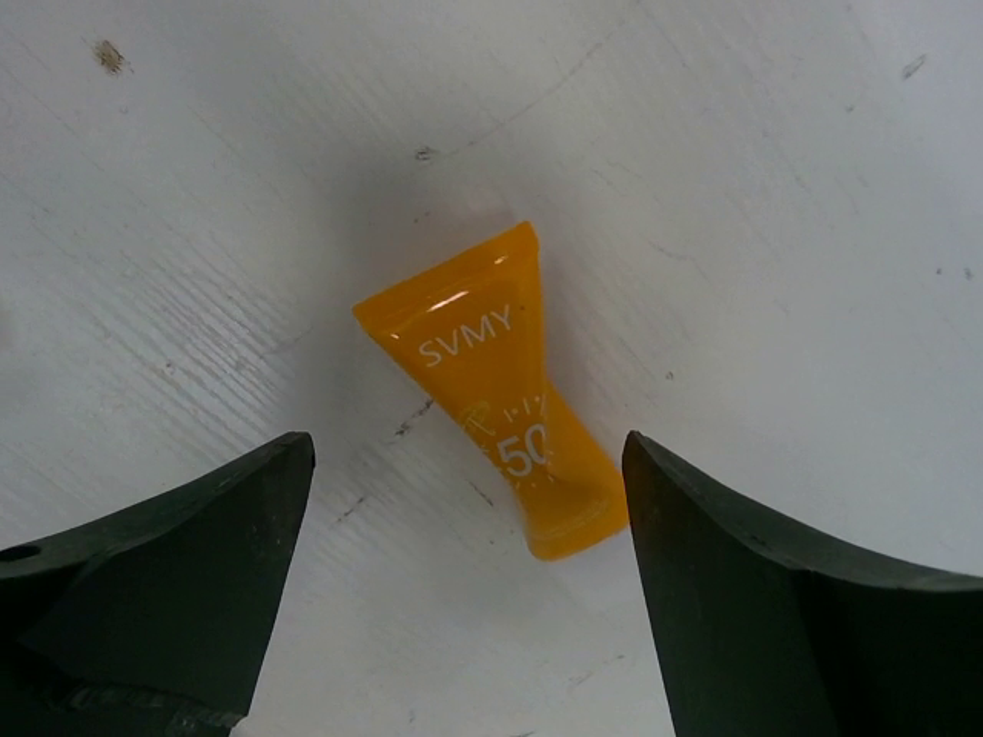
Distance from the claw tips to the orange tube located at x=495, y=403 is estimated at 0.6 inches.
